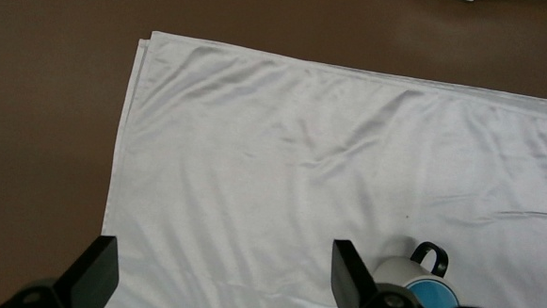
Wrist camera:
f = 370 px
Q: Give the horizontal offset in the image from the fingertips to the cloth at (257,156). Round it.
A: Should be 2 cm right.
Q: If we only count the gripper's forward direction, how far is the cloth from the fingertips? Round it.
A: The cloth: 38 cm.
